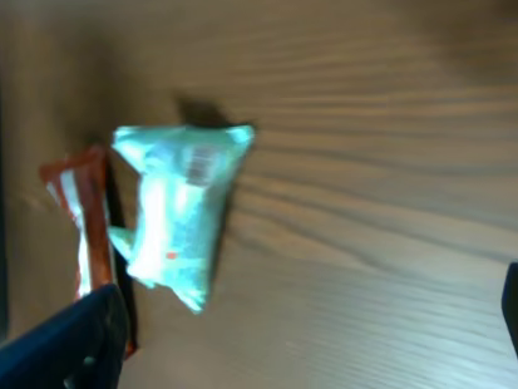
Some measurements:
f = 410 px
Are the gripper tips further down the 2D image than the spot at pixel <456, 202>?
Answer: Yes.
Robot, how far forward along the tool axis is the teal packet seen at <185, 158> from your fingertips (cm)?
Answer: ~13.7 centimetres.
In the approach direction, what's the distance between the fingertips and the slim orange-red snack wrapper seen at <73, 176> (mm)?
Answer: ~202 millimetres.
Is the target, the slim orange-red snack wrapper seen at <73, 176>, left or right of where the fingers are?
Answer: Left.
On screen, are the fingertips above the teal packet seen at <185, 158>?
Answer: No.
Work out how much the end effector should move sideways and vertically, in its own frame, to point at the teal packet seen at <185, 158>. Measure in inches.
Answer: Left: 2.6 inches; down: 0.9 inches.
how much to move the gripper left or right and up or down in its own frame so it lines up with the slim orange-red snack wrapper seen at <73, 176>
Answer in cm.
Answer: Left: 17.6 centimetres; down: 6.7 centimetres.
